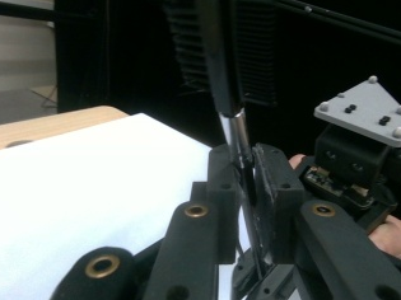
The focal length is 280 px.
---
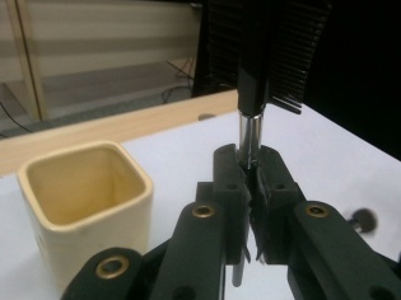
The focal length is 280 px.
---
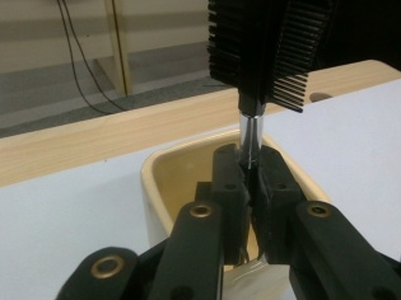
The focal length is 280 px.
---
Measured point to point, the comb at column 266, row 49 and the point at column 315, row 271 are 56 millimetres apart.
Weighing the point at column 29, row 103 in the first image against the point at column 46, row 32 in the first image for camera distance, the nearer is the point at column 46, row 32 in the first image.
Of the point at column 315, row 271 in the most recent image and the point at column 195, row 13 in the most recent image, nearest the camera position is the point at column 315, row 271 in the most recent image.
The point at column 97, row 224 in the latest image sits 240 millimetres from the camera.
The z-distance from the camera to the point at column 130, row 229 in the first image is 333 millimetres.
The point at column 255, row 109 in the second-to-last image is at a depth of 81 millimetres.
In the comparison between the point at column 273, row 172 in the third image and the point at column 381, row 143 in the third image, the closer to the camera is the point at column 273, row 172 in the third image.
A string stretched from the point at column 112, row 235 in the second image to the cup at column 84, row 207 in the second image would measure 81 millimetres.
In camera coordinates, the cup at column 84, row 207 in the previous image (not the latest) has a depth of 276 millimetres.
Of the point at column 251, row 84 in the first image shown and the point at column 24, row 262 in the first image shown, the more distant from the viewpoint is the point at column 24, row 262 in the first image shown.
